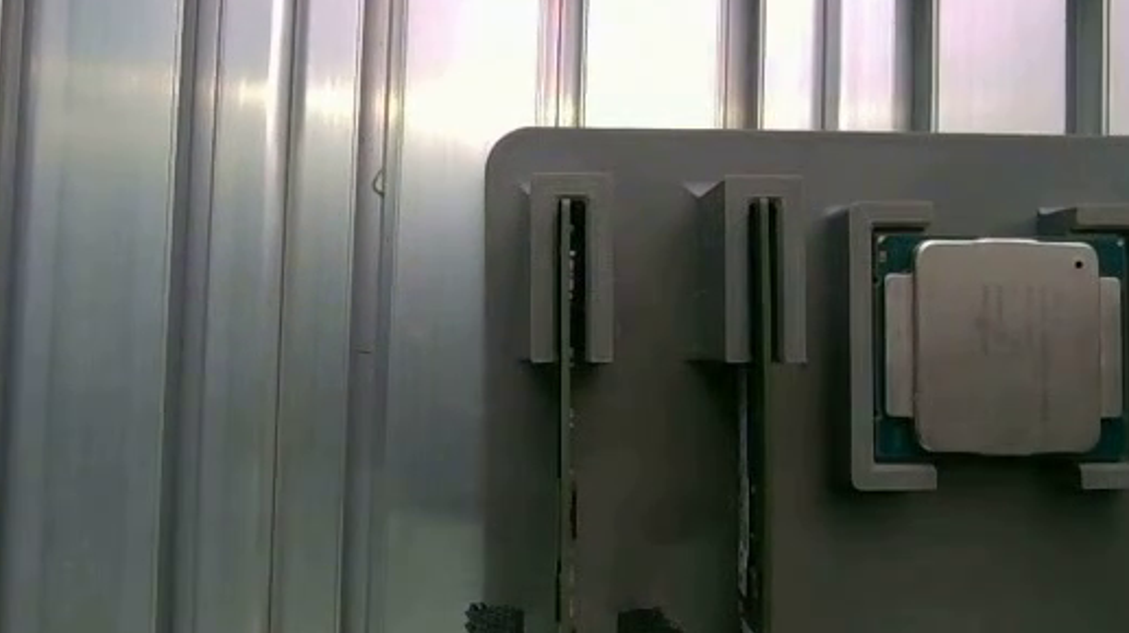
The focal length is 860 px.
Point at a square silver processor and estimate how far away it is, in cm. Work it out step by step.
Position in the image: (1007, 313)
Edges: (1007, 241), (1007, 455)
Span in the image = 455 − 241 = 214 px
Real span ≈ 4.3 cm
Distance from the camera = focal length × real span ÷ span in the image = 860 × 4.3 ÷ 214 = 17.3 cm
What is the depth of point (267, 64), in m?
0.189
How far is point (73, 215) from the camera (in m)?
0.186
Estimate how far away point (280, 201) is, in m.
0.188
